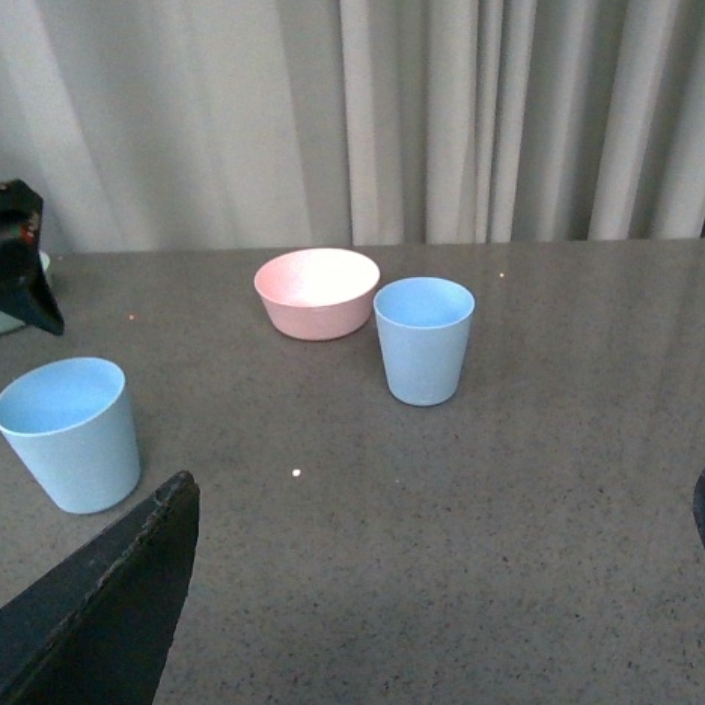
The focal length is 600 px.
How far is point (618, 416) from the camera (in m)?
0.47
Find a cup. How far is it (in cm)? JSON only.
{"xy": [91, 440], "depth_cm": 36.0}
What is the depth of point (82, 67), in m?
0.62
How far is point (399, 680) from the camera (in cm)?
30.1
